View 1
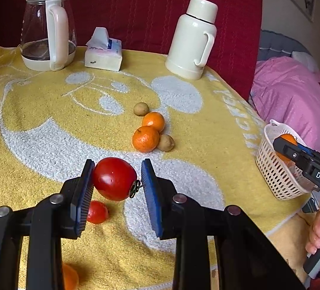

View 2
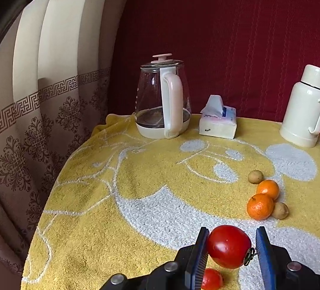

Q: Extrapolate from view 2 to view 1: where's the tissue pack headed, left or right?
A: left
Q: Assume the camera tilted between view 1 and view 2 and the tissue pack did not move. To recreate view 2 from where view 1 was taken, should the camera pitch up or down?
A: up
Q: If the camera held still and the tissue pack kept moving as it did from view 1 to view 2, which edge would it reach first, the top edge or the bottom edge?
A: the bottom edge
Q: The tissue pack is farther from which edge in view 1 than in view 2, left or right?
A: right
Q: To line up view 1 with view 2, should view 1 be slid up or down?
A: down
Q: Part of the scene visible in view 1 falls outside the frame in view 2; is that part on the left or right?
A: right
